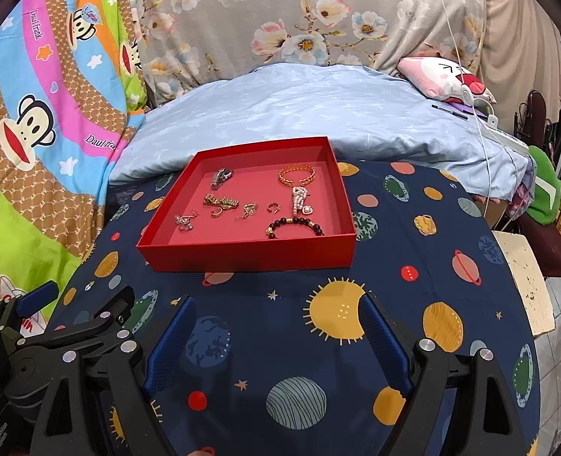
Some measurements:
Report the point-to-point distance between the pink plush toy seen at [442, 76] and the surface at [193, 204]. That's roughly 99.2 cm.
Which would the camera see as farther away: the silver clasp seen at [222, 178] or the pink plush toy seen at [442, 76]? The pink plush toy is more distant.
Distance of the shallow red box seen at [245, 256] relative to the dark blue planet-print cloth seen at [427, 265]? They're about 20.4 cm apart.
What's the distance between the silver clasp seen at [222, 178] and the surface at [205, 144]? That's roughly 11.8 cm.
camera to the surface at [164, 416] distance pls About 14.1 cm from the camera.
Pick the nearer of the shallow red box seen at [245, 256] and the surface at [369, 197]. Looks like the shallow red box seen at [245, 256].
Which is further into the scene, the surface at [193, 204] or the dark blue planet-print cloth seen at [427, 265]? The surface at [193, 204] is more distant.
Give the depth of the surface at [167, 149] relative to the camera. It's 46.8 cm away.
